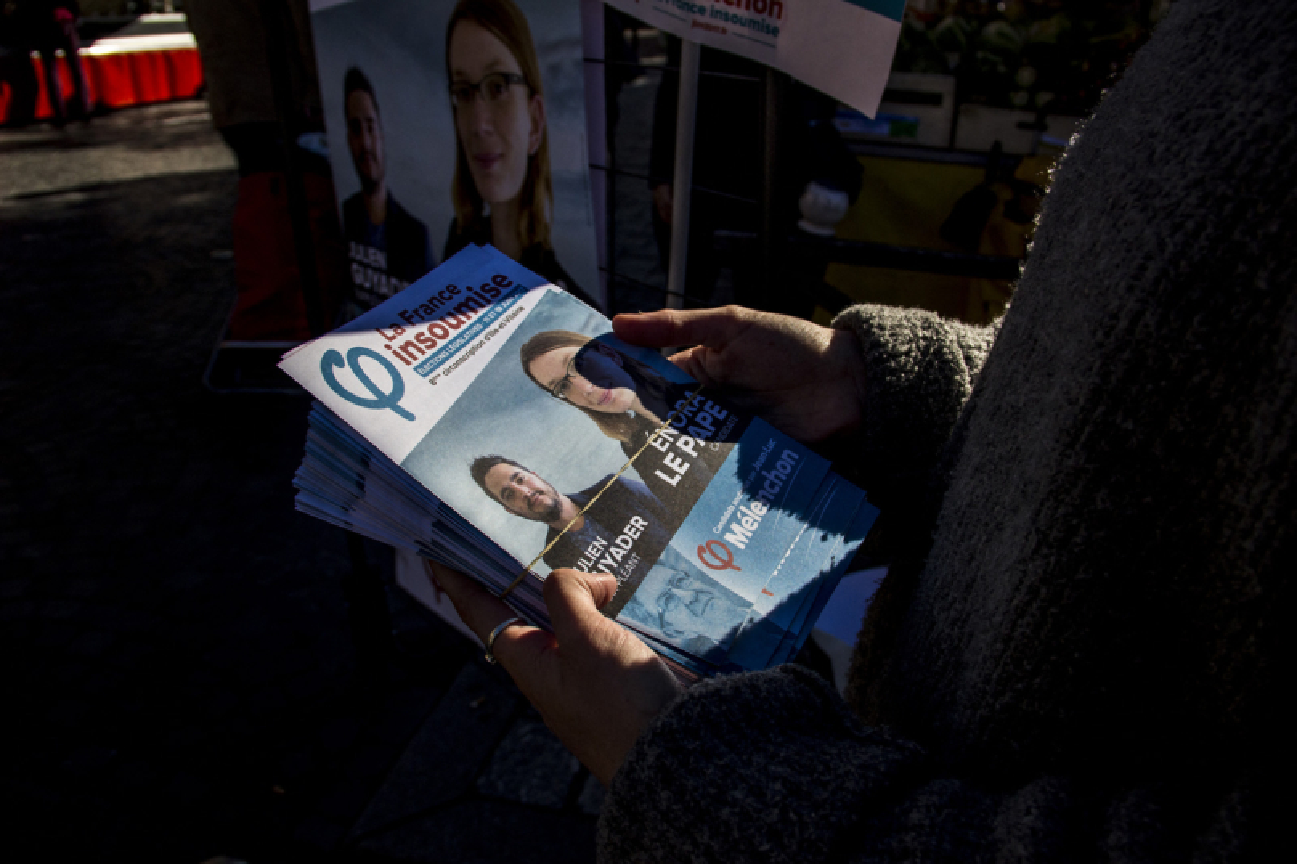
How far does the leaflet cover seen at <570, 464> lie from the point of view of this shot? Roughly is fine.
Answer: Around 12 in
